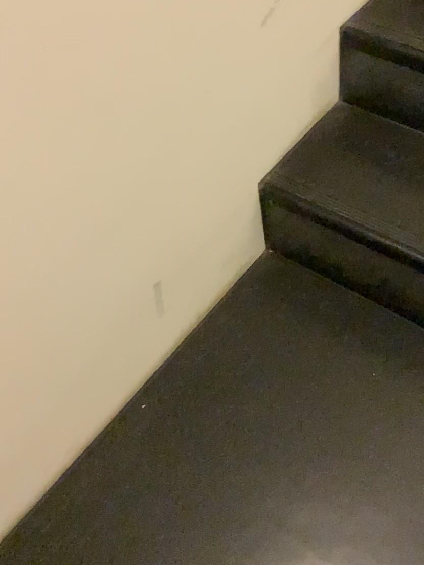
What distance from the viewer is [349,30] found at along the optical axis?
4.65ft

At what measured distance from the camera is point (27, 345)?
1.12 m

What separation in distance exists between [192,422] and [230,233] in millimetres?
331

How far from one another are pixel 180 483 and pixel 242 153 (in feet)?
1.76

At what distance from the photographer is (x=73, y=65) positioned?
94 cm

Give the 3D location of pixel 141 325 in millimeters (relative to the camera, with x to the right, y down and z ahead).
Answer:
(-112, 69, 1328)

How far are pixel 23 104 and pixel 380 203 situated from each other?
2.23ft

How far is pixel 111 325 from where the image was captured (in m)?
1.26

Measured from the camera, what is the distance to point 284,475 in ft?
4.20

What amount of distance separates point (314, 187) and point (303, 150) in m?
0.09

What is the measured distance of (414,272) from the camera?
4.34ft

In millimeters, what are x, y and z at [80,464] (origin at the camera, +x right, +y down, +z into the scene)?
(-207, 286, 1337)

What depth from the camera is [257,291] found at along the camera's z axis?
4.94ft

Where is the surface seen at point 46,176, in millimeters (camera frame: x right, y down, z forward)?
(-202, -129, 993)

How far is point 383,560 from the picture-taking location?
1182 millimetres

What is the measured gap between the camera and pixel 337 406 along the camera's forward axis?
1339 mm
